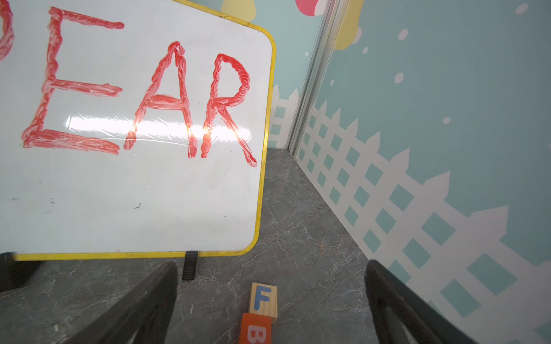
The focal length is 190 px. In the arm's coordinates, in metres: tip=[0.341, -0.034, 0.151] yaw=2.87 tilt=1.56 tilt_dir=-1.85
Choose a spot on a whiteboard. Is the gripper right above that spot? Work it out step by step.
Whiteboard: at (96, 197)
Going straight down, the gripper lands: below the image
Error right in the image: about -0.174 m
Error up in the image: about 0.103 m
Image right, in the arm's axes = (cos(yaw), sin(yaw)) = (cos(2.87), sin(2.87)) = (-0.963, 0.268)
Image up, in the arm's axes = (-sin(yaw), cos(yaw)) = (-0.268, -0.963)
Move = error right * image right + error up * image up = -0.174 * (-0.963, 0.268) + 0.103 * (-0.268, -0.963) = (0.140, -0.146) m
New position = tip + move = (0.341, -0.034) + (0.140, -0.146) = (0.481, -0.180) m
Distance to move = sqrt(0.140^2 + (-0.146)^2) = 0.202 m
Lined up (within 0.02 m)? 0.202 >= 0.02, so no
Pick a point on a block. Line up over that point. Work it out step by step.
Block: at (263, 304)
Going straight down, the gripper lands: below the image
Error right in the image: about 0.019 m
Error up in the image: about 0.059 m
Image right, in the arm's axes = (cos(yaw), sin(yaw)) = (cos(2.87), sin(2.87)) = (-0.963, 0.268)
Image up, in the arm's axes = (-sin(yaw), cos(yaw)) = (-0.268, -0.963)
Move = error right * image right + error up * image up = 0.019 * (-0.963, 0.268) + 0.059 * (-0.268, -0.963) = (-0.034, -0.052) m
New position = tip + move = (0.341, -0.034) + (-0.034, -0.052) = (0.307, -0.086) m
Distance to move = sqrt((-0.034)^2 + (-0.052)^2) = 0.062 m
Lined up already (within 0.02 m)? 0.062 >= 0.02, so no
